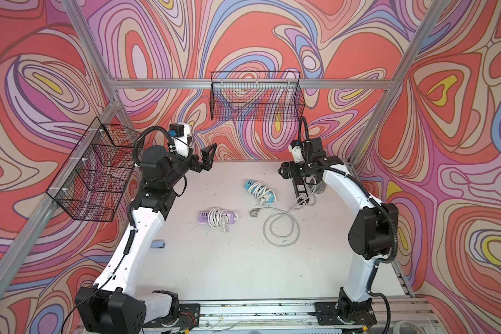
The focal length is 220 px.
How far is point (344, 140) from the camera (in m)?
1.174
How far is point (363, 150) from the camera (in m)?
1.169
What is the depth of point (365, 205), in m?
0.528
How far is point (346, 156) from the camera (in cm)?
126.1
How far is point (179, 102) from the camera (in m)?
0.994
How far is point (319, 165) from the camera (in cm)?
66.3
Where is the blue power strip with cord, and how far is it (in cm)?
(265, 195), 99.6 cm
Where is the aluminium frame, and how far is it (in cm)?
(389, 84), 91.0 cm
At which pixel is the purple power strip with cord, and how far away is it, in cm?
(216, 217), 92.5 cm
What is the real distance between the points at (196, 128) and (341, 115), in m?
0.723
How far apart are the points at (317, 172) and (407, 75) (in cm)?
60.9
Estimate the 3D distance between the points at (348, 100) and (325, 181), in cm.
55.8
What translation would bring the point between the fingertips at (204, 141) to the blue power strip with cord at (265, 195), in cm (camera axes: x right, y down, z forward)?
23.2, 19.2, 31.0
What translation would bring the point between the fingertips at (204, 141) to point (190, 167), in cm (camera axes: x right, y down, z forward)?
-3.0, 8.5, -6.2
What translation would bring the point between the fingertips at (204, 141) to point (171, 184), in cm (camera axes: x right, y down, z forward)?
-7.0, 13.5, -11.2
